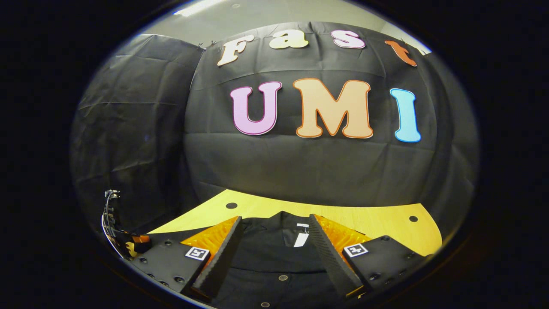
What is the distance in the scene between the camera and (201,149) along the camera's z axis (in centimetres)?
87.8

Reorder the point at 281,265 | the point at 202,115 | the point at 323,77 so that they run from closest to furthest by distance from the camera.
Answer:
1. the point at 281,265
2. the point at 323,77
3. the point at 202,115

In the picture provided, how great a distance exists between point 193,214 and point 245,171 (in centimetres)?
39.6

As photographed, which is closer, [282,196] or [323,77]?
[323,77]

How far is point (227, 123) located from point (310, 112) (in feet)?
1.520

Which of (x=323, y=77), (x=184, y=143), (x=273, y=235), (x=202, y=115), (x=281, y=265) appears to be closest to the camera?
(x=281, y=265)

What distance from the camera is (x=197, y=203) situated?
3.514ft

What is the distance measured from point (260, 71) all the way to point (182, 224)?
3.051ft

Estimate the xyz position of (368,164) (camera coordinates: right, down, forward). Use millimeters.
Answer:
(446, -19, 543)

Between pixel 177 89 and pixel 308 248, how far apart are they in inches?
49.22

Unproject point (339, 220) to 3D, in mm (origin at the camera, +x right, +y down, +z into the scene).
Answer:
(275, 241, 487)

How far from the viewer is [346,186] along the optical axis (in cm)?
60.5

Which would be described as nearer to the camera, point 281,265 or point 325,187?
point 281,265

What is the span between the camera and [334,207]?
590 mm

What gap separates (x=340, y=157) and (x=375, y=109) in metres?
0.319

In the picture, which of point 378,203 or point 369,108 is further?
point 378,203

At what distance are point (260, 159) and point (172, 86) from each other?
34.21 inches

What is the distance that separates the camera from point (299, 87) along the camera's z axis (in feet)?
1.849

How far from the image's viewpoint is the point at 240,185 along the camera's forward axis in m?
0.827

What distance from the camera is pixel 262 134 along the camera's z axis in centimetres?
70.1

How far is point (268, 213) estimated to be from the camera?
0.583 meters

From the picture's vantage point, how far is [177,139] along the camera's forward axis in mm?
843

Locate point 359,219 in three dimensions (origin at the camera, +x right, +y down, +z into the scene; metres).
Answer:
(0.362, 0.244, 0.468)
